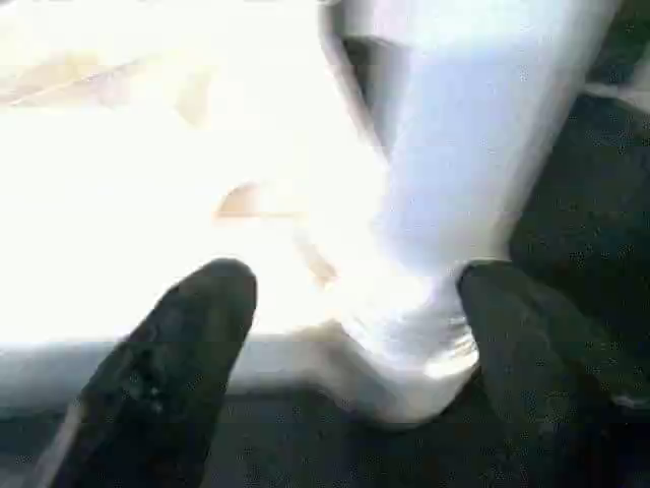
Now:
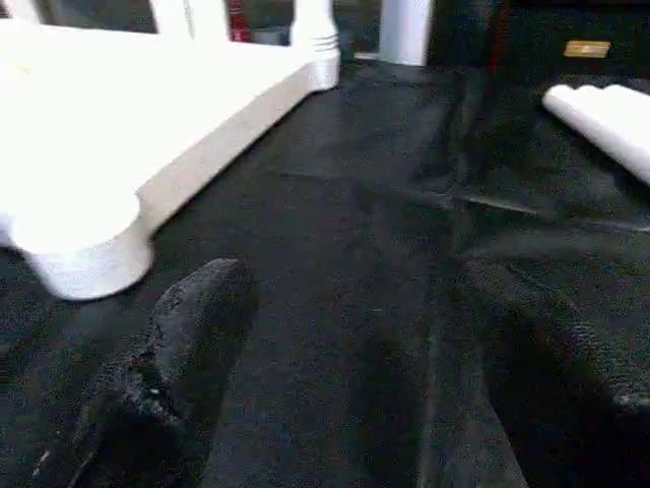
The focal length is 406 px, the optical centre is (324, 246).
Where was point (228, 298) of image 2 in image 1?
on the gripper
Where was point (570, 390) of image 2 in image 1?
on the gripper
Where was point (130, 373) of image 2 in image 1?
on the gripper
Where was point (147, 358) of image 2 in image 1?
on the gripper
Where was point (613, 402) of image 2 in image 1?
on the gripper
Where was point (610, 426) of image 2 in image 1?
on the gripper
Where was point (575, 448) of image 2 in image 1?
on the gripper
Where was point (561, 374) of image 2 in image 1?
on the gripper
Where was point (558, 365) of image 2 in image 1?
on the gripper
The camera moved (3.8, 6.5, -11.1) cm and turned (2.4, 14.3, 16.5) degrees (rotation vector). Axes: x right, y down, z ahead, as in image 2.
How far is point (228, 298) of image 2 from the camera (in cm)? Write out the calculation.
Match in image 1: it moves with the camera, so can't triangulate
Estimated depth ≈ 8.1 cm
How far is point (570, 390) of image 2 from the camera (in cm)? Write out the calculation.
Match in image 1: it moves with the camera, so can't triangulate
Estimated depth ≈ 7.0 cm
